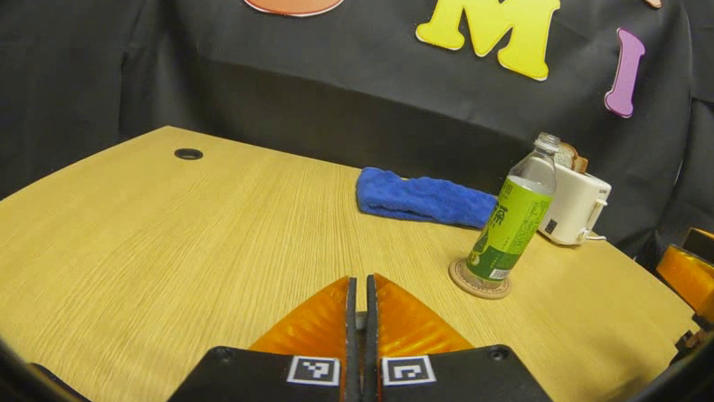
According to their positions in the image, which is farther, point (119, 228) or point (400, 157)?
point (400, 157)

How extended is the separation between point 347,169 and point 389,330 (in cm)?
50.4

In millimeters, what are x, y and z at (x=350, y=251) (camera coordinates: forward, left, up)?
(320, 7, -64)

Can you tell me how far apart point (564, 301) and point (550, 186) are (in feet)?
0.623

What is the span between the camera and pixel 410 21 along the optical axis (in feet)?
1.614

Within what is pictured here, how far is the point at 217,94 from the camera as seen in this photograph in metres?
0.535

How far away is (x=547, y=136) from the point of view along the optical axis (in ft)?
0.768

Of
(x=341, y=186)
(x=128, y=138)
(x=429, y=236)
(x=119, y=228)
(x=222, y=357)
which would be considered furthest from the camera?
(x=128, y=138)

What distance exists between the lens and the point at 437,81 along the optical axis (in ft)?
1.753

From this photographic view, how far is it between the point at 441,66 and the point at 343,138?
273 mm

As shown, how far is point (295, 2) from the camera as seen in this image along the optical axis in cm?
47.1

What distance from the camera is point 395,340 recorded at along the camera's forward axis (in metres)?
0.097

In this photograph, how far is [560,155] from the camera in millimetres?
493

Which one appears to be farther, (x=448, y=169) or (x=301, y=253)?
(x=448, y=169)

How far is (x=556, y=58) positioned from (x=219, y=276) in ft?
2.650

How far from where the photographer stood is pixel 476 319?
24.5 centimetres

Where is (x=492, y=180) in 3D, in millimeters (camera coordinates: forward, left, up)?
(630, -320, 46)

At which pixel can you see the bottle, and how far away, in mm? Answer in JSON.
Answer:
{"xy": [511, 220], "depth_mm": 252}

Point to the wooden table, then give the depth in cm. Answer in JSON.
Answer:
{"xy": [159, 238], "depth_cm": 23.5}
